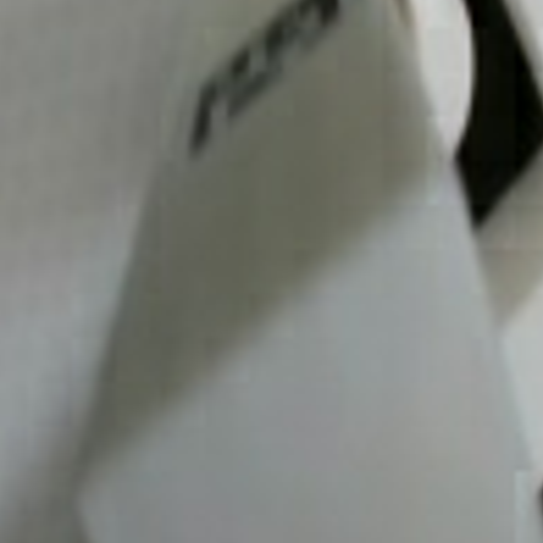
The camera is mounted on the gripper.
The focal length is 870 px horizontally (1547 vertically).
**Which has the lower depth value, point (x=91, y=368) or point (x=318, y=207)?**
Point (x=318, y=207)

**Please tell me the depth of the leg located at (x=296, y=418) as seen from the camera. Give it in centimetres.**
Roughly 6.3 centimeters

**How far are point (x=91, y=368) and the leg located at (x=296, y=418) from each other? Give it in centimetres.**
Roughly 14.7 centimeters

